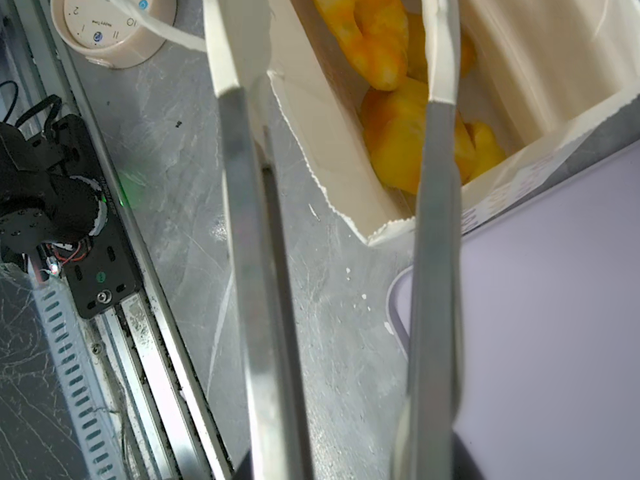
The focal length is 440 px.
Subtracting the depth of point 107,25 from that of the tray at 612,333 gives -0.109 m.
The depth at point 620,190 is 0.359 m.
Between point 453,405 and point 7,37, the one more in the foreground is point 453,405.
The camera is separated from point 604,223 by 0.361 m.
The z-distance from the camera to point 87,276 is 0.472 m.
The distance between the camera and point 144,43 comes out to 0.462 m.
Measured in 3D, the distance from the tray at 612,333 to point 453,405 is 0.364 m.
